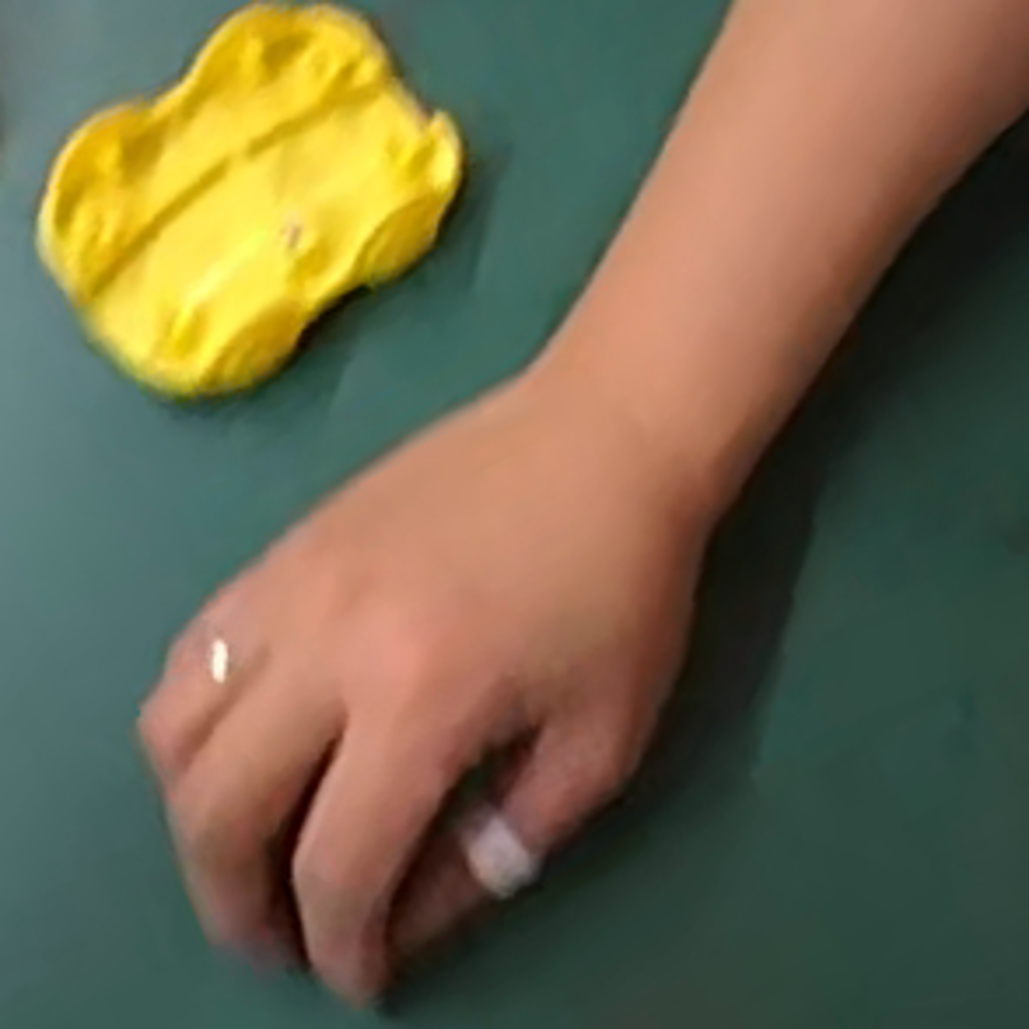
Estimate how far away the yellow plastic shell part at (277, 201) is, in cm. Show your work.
Opposite edges: (81, 323), (402, 76)
True span ≈ 8.9 cm
Apparent span = √((402 − 81)² + (323 − 76)²) = 405 px
Focal length ≈ 2250 px
Distance = focal length × true span / apparent span = 2250 × 8.9 / 405 = 49.4 cm
